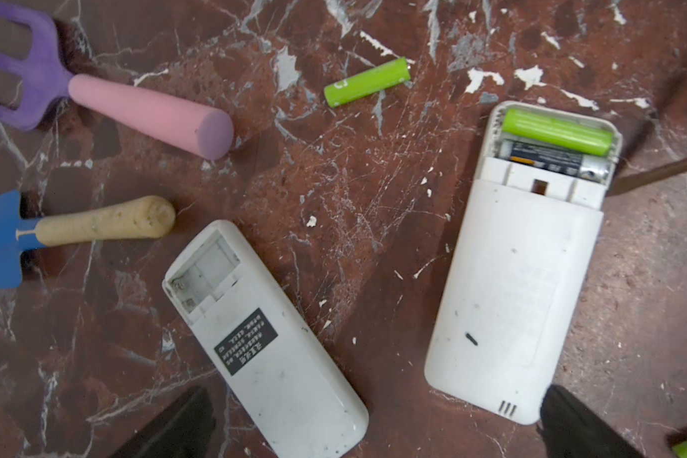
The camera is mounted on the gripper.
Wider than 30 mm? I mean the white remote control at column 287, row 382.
yep
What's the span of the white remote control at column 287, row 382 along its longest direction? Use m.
Approximately 0.132 m.
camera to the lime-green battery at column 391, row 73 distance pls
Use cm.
Somewhere near 16.1 cm.
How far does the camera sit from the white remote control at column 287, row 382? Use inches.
The white remote control at column 287, row 382 sits about 6.8 in away.
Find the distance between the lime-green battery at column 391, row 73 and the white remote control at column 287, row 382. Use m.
About 0.154 m, straight-line.
